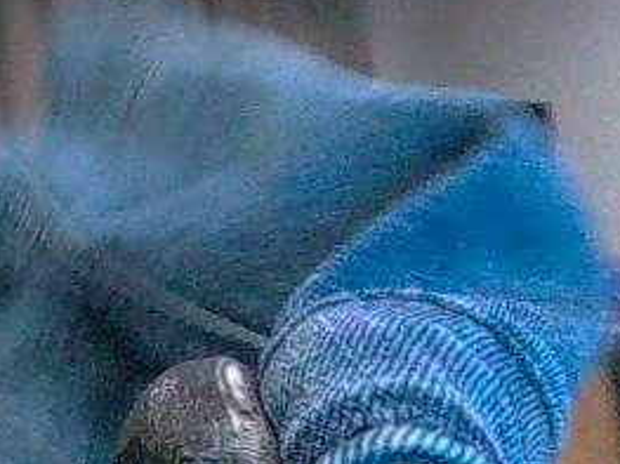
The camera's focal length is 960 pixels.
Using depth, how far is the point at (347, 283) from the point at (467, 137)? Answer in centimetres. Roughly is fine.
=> Best guess: 3 cm.
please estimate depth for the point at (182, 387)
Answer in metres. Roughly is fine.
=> 0.08 m or so.
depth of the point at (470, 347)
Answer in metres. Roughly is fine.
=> I'd say 0.08 m.
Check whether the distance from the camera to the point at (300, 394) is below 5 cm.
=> no
